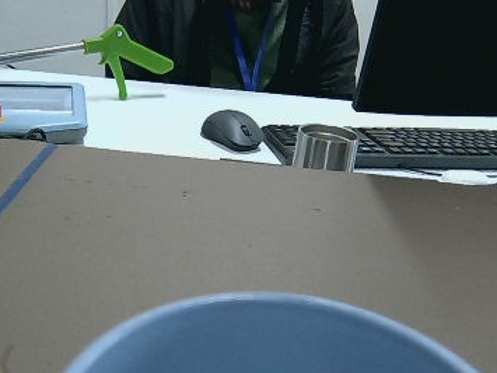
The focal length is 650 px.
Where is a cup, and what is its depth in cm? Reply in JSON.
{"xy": [324, 147], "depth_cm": 59.0}
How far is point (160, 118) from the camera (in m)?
1.02
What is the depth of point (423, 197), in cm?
53.1
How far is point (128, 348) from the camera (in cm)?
18.0
